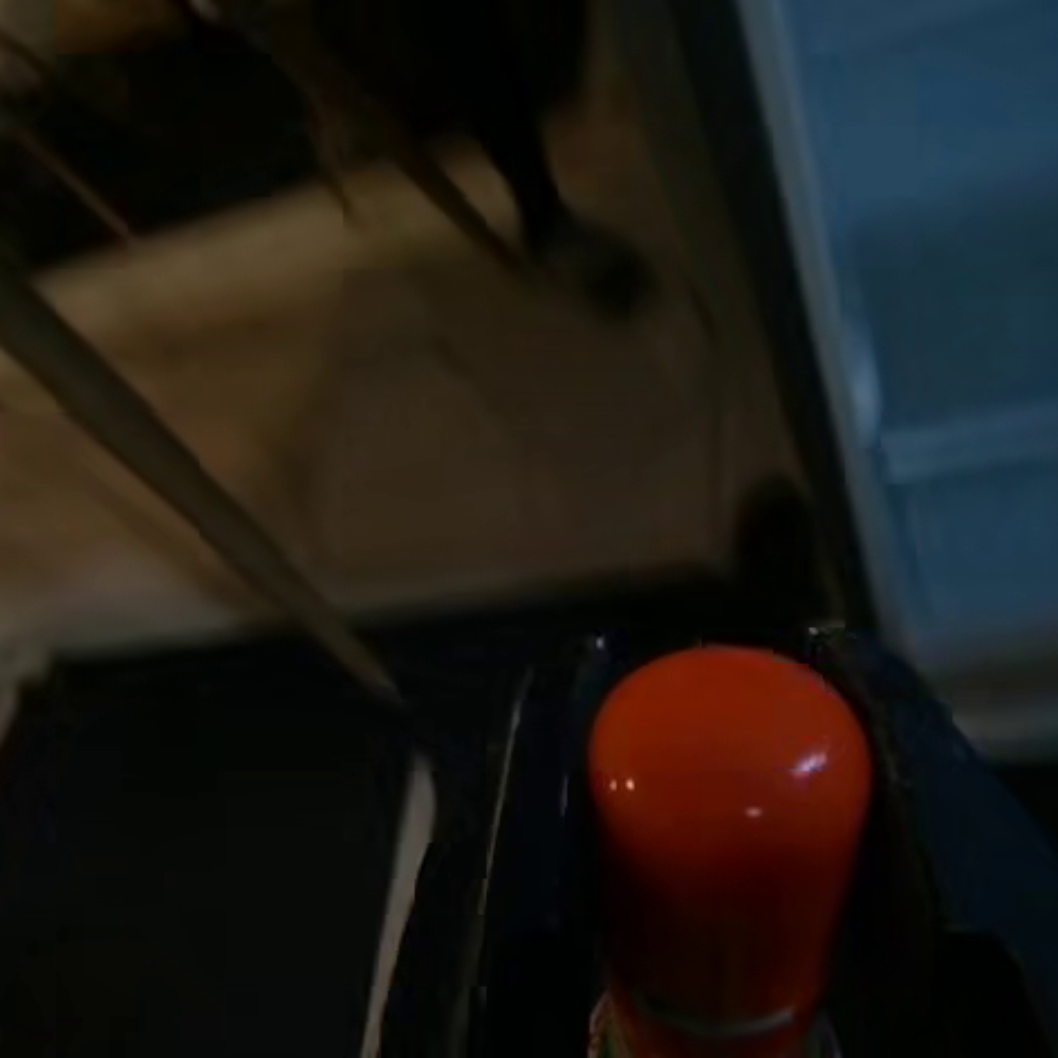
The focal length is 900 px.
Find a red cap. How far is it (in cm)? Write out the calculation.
Location: (727, 814)
Opposite edges: (599, 851), (857, 851)
Size in the image = 857 - 599 = 258 px
Actual size ≈ 2.1 cm
Depth = focal length · actual size / size in the image = 900 · 2.1 / 258 = 7.3 cm
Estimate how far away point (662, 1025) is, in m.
0.085
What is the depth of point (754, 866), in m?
0.069
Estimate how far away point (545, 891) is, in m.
0.067
